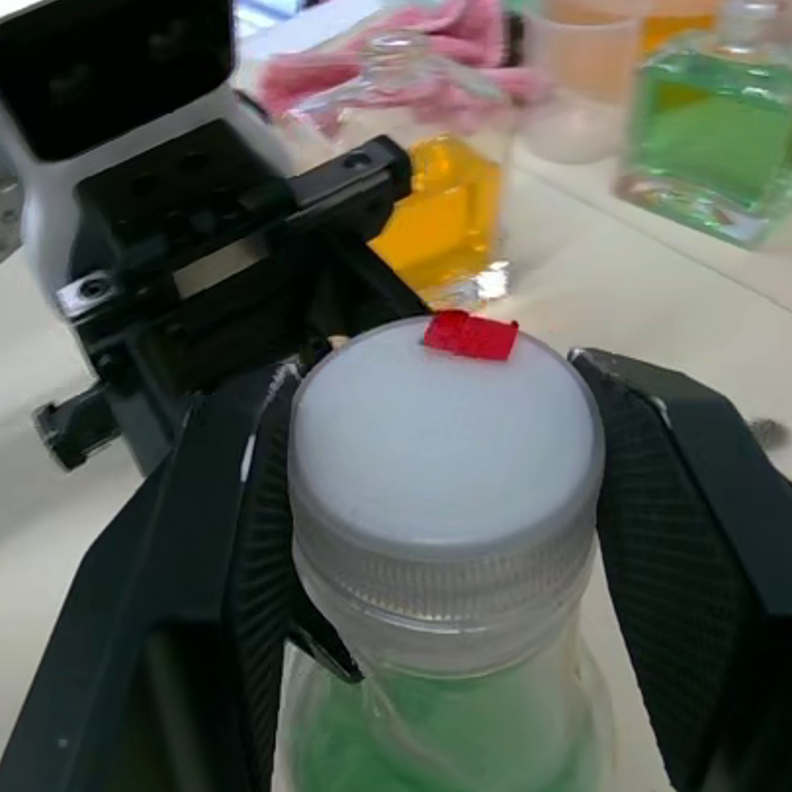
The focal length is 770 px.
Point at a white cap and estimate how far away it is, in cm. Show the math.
Location: (446, 474)
Opposite edges: (419, 664), (458, 357)
Size in pixels = √((458 − 419)² + (664 − 357)²) = 309 px
Real size ≈ 3.5 cm
Depth = focal length × real size / size in pixels = 770 × 3.5 / 309 = 8.7 cm
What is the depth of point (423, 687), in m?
0.096
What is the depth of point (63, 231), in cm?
15.3
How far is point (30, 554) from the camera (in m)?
0.303
